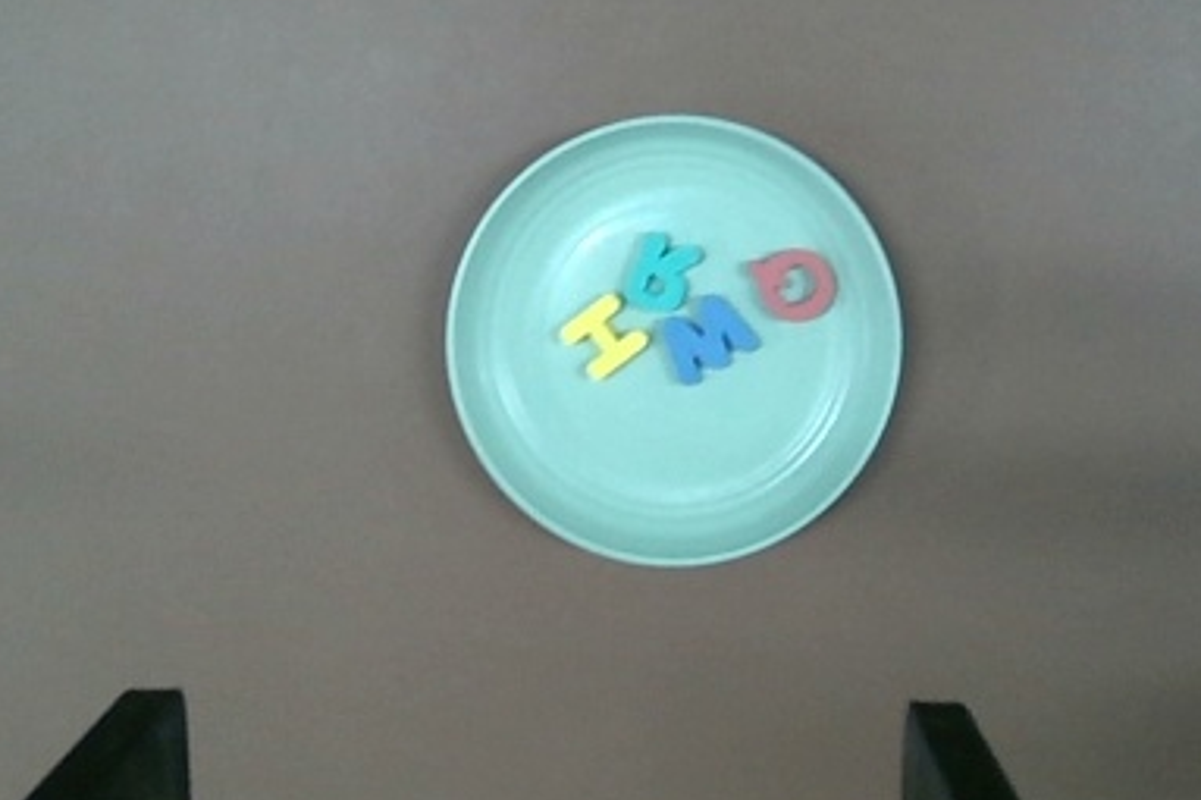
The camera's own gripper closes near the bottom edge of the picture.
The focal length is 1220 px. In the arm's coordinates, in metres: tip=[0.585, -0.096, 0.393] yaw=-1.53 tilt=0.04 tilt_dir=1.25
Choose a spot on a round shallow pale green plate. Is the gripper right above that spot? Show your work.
Round shallow pale green plate: pixel (653, 469)
Spot straight below the gripper: (639, 375)
Error right in the picture ≈ 0.006 m
Error up in the picture ≈ -0.043 m
Picture right, in the arm's axes = (cos(yaw), sin(yaw)) = (cos(-1.53), sin(-1.53)) = (0.041, -0.999)
Picture up, in the arm's axes = (-sin(yaw), cos(yaw)) = (0.999, 0.041)
Move = error right · picture right + error up · picture up = 0.006 · (0.041, -0.999) + (-0.043) · (0.999, 0.041) = (-0.043, -0.008) m
Goal = tip + move = (0.585, -0.096) + (-0.043, -0.008) = (0.542, -0.104) m
Length of the move = √((-0.043)² + (-0.008)²) = 0.044 m
Lined up (within 0.02 m)? 0.044 ≥ 0.02, so no
